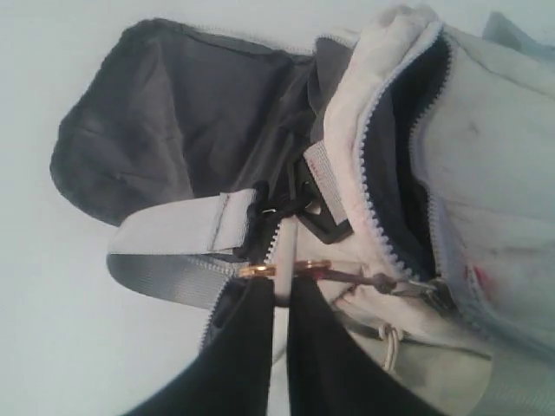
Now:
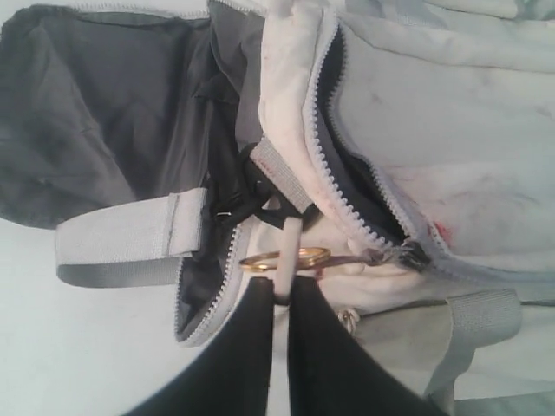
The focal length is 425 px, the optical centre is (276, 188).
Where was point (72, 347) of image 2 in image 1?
out of view
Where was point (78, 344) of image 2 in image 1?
out of view
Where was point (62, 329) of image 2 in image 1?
out of view
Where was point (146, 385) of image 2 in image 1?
out of view
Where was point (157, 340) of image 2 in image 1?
out of view
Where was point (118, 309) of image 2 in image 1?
out of view
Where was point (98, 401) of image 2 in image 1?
out of view
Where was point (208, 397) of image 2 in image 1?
on the gripper
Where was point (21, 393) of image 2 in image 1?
out of view
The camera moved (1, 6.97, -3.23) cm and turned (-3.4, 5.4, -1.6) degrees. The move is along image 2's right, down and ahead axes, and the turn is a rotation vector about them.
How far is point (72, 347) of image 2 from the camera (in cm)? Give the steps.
Match in image 1: out of view, so can't triangulate
Estimated depth ~ 32.8 cm
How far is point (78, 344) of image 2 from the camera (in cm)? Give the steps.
Match in image 1: out of view, so can't triangulate
Estimated depth ~ 32.9 cm
